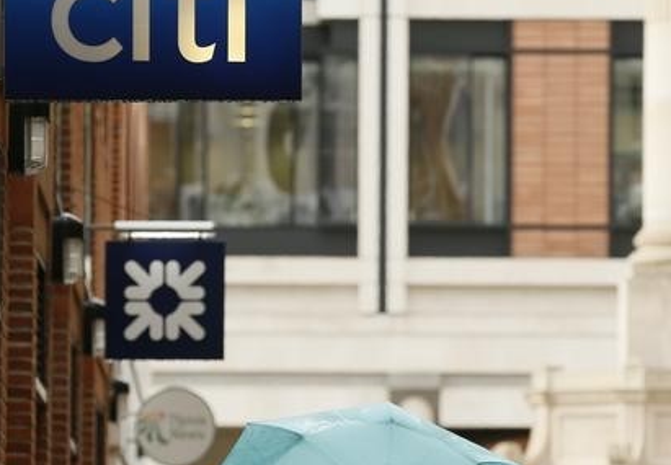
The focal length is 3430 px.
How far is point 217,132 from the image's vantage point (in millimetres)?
56401

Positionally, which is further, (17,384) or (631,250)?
(631,250)

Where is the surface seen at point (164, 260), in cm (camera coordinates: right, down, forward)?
(-135, 22, 2697)

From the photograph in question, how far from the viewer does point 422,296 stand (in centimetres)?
5509

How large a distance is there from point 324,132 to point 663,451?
2008cm

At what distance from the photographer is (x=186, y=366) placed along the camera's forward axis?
5457 centimetres

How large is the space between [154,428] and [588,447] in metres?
4.85

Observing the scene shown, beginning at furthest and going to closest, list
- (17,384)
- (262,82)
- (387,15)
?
(387,15), (17,384), (262,82)

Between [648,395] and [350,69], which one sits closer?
[648,395]

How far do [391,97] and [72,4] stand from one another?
1681 inches

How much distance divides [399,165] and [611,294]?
158 inches

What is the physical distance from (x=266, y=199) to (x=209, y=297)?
28990 mm

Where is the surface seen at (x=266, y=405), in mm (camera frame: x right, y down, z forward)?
(-1099, 2772, 54934)

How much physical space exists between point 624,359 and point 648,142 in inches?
145

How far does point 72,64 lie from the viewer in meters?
12.8

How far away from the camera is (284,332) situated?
54.9 m

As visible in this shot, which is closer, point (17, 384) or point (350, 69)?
point (17, 384)

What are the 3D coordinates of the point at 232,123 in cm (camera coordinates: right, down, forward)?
(-169, -180, 5653)

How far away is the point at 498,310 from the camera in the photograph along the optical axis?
2166 inches

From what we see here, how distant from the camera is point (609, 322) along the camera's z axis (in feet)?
181

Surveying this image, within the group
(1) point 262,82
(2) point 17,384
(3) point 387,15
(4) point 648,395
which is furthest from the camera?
(3) point 387,15

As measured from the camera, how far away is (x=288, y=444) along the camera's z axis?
1109 centimetres

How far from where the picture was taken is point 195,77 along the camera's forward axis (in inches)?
501
